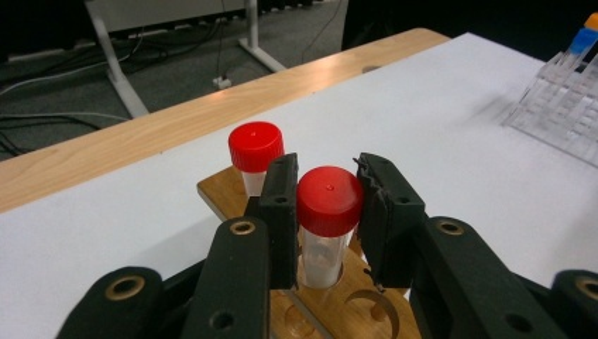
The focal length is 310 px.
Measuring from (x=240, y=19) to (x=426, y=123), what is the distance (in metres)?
2.183

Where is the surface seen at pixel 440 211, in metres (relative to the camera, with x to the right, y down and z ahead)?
(0.126, 0.037, 0.273)

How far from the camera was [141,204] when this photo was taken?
255 millimetres

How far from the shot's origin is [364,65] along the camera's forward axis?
0.506m

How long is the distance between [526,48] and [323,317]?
1.124 metres

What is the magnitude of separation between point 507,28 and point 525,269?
3.267ft

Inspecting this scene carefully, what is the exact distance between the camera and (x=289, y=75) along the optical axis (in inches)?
18.35

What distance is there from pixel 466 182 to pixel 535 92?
14.1 centimetres

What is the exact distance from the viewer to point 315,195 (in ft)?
0.287

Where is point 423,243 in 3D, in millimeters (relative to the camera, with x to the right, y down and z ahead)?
(28, 17, 69)

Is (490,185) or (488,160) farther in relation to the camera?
(488,160)

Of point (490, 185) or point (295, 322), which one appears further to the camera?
point (490, 185)

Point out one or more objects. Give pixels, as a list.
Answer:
- red-capped clear tube [327, 198]

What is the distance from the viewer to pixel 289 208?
0.242 ft

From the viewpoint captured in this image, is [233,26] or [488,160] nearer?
[488,160]

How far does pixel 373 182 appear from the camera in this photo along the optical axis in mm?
85

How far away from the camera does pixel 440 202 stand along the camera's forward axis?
280mm

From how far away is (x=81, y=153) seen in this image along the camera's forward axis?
318 mm
